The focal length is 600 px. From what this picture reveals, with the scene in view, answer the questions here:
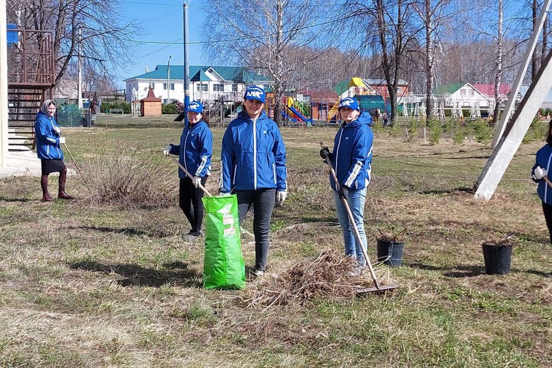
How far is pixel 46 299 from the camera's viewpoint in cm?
488

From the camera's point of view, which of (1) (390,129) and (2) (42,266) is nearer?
(2) (42,266)

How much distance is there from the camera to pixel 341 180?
5.55m

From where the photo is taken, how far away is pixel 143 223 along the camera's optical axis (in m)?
8.18

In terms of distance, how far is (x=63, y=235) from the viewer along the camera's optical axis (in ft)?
24.0

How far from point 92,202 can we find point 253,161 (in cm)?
491

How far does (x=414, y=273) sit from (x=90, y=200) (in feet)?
18.4

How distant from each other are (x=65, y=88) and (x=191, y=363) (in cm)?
5968

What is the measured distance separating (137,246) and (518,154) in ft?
50.5

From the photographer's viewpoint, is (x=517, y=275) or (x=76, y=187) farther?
(x=76, y=187)

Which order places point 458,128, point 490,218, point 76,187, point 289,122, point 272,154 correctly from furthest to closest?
point 289,122, point 458,128, point 76,187, point 490,218, point 272,154

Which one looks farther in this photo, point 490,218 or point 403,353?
point 490,218

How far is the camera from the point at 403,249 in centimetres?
689

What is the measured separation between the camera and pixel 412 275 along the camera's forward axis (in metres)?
5.77

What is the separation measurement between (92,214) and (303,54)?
30.6 m

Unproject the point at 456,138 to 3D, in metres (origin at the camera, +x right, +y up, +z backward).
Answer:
(6.84, 1.71, -22.95)

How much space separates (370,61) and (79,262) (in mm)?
32453

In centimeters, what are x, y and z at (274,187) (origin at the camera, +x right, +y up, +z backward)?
(-1, -3, -542)

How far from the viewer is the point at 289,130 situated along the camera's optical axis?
111 feet

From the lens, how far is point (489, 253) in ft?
19.0

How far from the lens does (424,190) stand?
11.1 meters

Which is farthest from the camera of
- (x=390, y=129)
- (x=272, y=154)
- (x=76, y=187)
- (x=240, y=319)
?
(x=390, y=129)

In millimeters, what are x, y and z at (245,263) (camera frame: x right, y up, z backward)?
(-315, -807, -6133)
